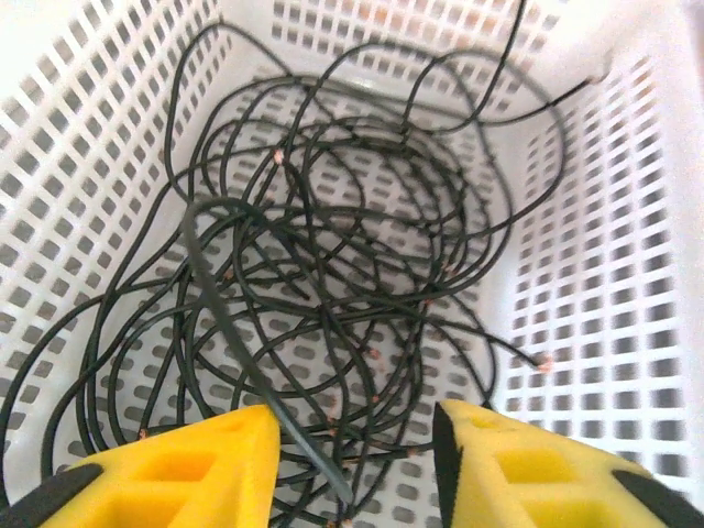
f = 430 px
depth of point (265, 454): 9 centimetres
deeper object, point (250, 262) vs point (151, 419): point (250, 262)
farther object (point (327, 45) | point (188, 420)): point (327, 45)
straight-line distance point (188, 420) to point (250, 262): 8 centimetres
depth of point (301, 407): 20 centimetres
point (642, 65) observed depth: 21 centimetres
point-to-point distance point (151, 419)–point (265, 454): 13 centimetres
